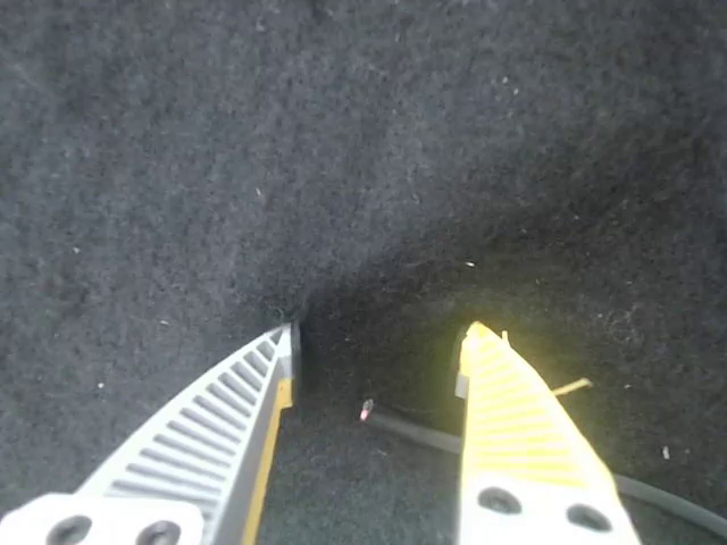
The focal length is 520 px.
Question: Tell me: the point at (201,439) or the point at (384,184), which is nearer the camera?
[1] the point at (201,439)
[2] the point at (384,184)
Answer: 1

Question: Is the point at (227,458) further away from the camera than the point at (619,471)?
[1] Yes
[2] No
Answer: 2

Question: how far between the point at (384,184) and the point at (53,323)
[1] 5.0 centimetres
[2] 3.1 centimetres
[3] 13.3 centimetres
[4] 8.2 centimetres
Answer: 4

